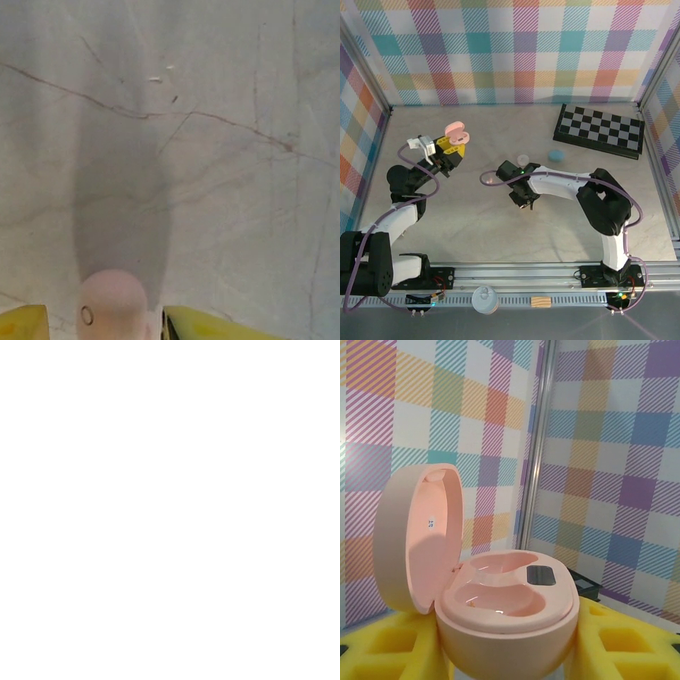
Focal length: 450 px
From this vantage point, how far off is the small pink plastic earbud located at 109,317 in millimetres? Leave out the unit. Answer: 99
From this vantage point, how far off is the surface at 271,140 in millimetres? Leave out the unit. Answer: 109
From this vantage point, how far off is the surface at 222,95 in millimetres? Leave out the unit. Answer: 102
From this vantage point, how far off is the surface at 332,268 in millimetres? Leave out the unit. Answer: 126
